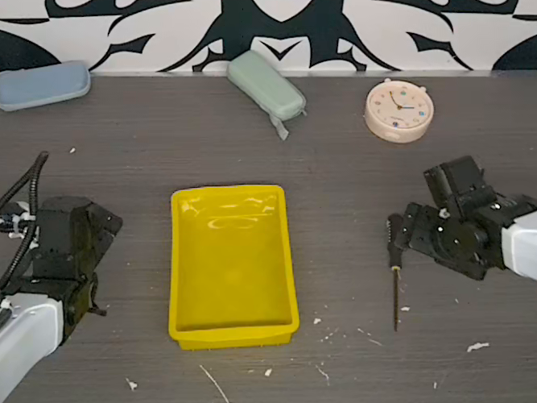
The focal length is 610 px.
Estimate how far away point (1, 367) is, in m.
0.519
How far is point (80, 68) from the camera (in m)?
1.202
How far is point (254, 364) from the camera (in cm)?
86.8
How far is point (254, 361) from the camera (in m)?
0.876
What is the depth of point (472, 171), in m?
0.734
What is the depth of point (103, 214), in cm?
84.6
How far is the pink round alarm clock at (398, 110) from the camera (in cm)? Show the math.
True size ≈ 13.7 cm
Endpoints: (362, 110), (435, 110)
Apparent size = 435 - 362 = 73 px
Distance from the camera = focal length × true size / apparent size = 610 × 13.7 / 73 = 114.5 cm
